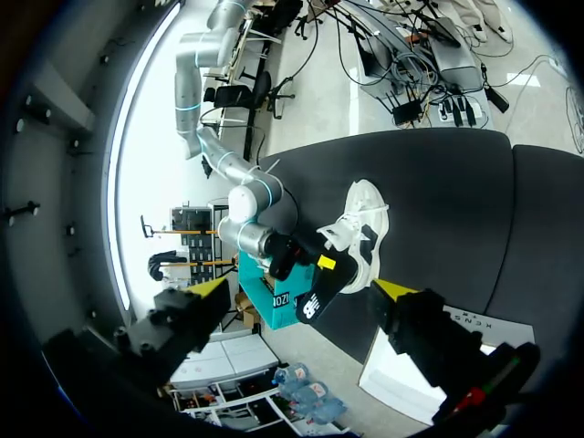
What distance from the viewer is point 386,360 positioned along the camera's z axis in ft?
1.248

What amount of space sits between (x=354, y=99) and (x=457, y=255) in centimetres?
153.9

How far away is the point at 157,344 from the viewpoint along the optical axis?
4.2 cm

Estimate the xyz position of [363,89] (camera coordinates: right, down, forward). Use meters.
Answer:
(0.420, -0.779, 0.966)

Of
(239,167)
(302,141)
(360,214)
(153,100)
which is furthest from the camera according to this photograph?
(153,100)

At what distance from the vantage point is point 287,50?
233.5cm

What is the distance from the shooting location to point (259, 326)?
313.9 cm

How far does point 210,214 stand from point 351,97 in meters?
2.519

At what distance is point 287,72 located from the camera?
2.321m

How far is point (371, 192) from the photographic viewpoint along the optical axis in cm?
43.5

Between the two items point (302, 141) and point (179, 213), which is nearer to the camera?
point (302, 141)

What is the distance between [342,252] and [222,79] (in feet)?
11.148

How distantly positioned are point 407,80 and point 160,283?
426.4cm

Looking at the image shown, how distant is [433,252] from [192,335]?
1.447ft

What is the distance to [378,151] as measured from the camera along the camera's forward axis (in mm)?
458

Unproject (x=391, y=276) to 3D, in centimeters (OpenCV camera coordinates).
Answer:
(23.8, 15.8, 42.4)

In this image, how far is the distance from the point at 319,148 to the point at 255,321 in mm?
3268

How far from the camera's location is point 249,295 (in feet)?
2.764

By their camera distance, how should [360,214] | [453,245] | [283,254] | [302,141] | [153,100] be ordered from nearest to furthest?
1. [453,245]
2. [360,214]
3. [283,254]
4. [302,141]
5. [153,100]

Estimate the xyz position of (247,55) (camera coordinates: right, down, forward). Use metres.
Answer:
(-1.018, -3.325, 2.889)

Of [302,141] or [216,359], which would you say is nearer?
[302,141]

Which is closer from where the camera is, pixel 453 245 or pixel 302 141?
pixel 453 245

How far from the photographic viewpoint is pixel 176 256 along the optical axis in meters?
2.422
